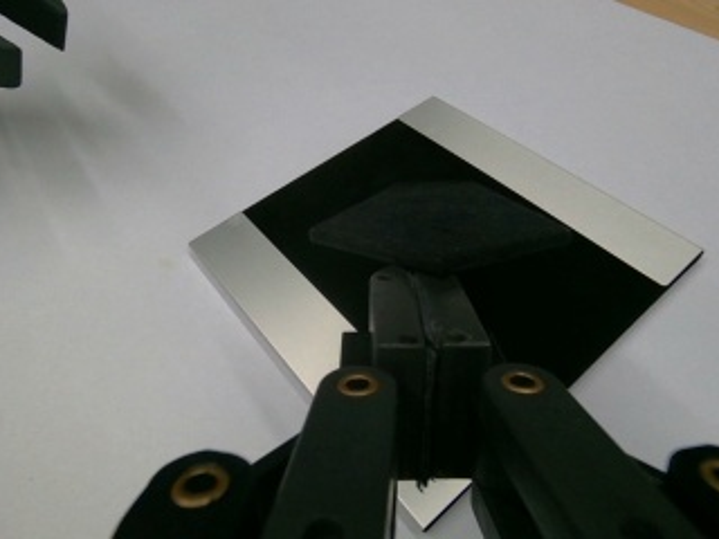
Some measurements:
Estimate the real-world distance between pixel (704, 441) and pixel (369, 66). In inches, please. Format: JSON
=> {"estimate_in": 10.4}
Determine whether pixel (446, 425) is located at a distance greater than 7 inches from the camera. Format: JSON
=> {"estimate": false}
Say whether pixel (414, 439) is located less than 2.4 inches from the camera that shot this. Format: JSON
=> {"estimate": false}
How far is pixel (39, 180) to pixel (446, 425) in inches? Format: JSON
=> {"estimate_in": 11.1}
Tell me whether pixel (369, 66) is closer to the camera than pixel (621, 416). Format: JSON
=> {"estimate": false}
